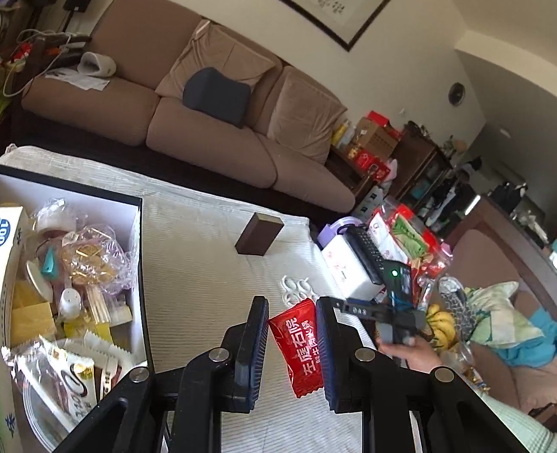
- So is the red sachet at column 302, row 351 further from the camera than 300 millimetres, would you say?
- No
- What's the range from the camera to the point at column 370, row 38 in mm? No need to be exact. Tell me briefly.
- The camera is 1700 millimetres from the point at column 370, row 38.
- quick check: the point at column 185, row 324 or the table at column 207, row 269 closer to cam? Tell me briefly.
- The point at column 185, row 324 is closer.
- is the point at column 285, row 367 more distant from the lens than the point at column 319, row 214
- No
